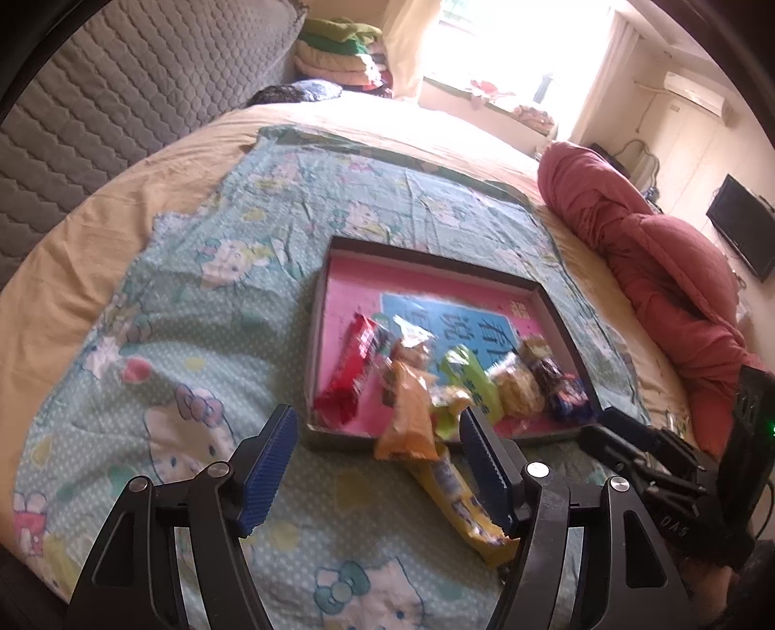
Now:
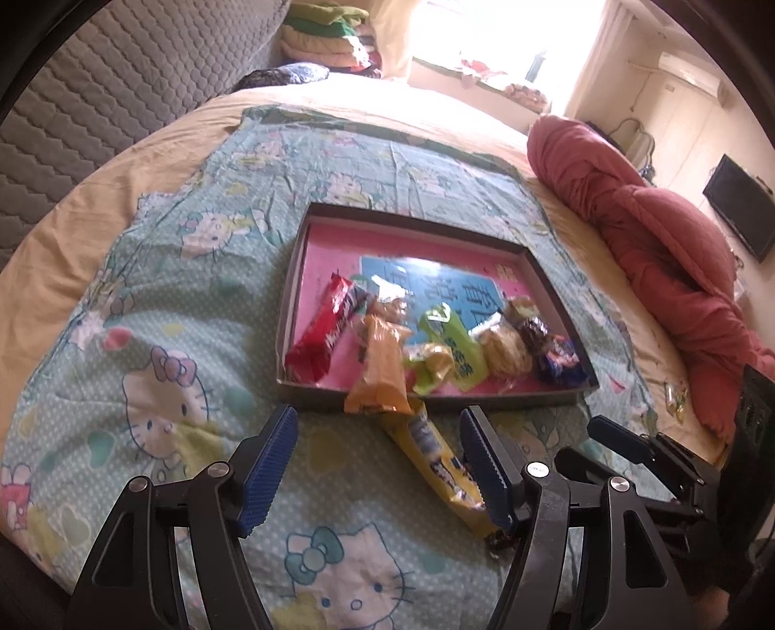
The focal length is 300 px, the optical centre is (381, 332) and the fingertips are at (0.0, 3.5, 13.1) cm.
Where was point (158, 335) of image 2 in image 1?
[179, 369]
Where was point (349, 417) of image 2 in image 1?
[377, 461]
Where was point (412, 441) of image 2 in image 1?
[436, 482]
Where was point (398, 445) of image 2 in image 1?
[422, 486]
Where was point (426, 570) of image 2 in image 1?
[444, 598]
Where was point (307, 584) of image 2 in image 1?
[334, 614]
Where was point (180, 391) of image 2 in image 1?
[207, 431]
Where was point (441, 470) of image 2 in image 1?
[460, 508]
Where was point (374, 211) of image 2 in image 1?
[394, 246]
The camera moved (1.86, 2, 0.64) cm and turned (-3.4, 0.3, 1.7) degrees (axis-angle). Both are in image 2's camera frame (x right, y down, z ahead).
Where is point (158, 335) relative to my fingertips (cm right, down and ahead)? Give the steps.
In image 1: (179, 369)
Lens distortion: too large to triangulate
Depth ≈ 19.1 cm
Right of the camera ≈ -17.9 cm
Down from the camera ≈ 0.2 cm
From the fingertips = (right, down, depth) - fingertips = (-17.9, 0.2, 19.1) - (0.0, 3.5, 13.1) = (-17.9, -3.3, 6.0) cm
Would closing now pinch that exact spot? no
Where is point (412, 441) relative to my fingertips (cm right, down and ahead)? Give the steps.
In image 1: (436, 482)
Lens distortion: too large to triangulate
Depth ≈ 18.2 cm
Right of the camera ≈ 2.0 cm
Down from the camera ≈ 7.0 cm
From the fingertips = (right, down, depth) - fingertips = (2.0, 7.0, 18.2) - (0.0, 3.5, 13.1) = (2.0, 3.5, 5.1) cm
Would closing now pinch that exact spot? no
